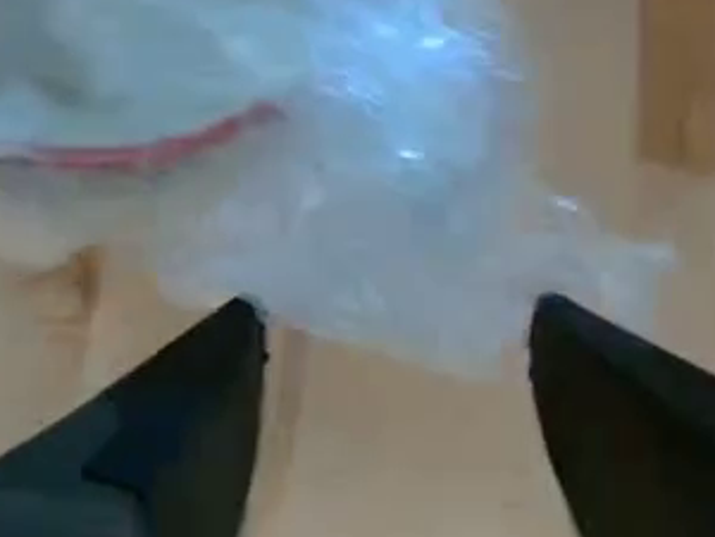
The actual distance between the surface at column 549, row 390 and the surface at column 613, row 110 is close to one hundred thirty millimetres.
Of the surface at column 616, row 500 and the surface at column 1, row 352, nearest the camera position is the surface at column 616, row 500.
From the look of it, the surface at column 413, row 478 is one hundred eighty-seven millimetres from the camera.
